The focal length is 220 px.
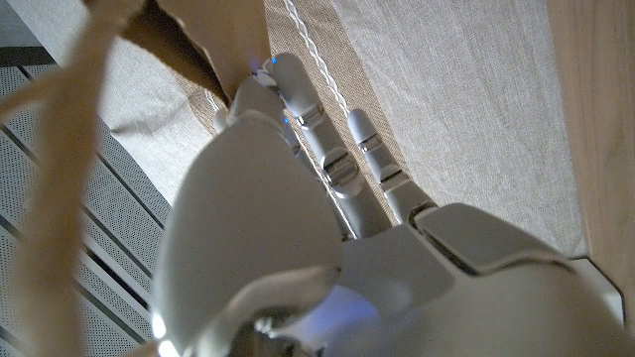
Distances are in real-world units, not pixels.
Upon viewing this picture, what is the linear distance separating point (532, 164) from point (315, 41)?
0.398 metres

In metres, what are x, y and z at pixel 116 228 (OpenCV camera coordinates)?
(-0.986, 0.205, 1.110)

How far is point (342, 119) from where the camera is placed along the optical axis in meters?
0.398

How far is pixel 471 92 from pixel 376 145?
0.299 meters

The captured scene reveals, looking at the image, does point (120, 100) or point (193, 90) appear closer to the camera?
point (193, 90)

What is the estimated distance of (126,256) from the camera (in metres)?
1.084

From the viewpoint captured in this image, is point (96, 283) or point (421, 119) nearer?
point (421, 119)

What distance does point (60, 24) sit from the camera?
47.1cm

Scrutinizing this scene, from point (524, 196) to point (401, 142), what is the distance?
22.9 cm

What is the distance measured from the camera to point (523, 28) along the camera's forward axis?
0.958ft

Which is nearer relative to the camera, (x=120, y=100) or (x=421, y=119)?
(x=421, y=119)

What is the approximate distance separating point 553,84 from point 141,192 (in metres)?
1.335

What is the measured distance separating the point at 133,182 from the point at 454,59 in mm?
1236

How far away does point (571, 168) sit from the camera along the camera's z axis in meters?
0.351

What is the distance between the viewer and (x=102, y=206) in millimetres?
1071

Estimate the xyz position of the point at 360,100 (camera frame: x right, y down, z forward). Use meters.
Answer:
(0.081, -0.131, 0.377)

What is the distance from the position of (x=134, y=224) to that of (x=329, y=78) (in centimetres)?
117.1

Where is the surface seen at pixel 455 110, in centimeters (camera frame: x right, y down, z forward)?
(22.8, -10.8, 35.2)

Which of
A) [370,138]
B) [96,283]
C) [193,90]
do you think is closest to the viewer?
[370,138]

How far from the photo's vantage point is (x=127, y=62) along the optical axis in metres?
0.468

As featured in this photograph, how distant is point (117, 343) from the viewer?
969 millimetres

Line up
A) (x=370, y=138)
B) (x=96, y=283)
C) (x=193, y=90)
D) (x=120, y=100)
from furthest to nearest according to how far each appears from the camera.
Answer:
(x=96, y=283)
(x=120, y=100)
(x=193, y=90)
(x=370, y=138)

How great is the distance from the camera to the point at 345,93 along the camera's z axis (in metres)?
0.377
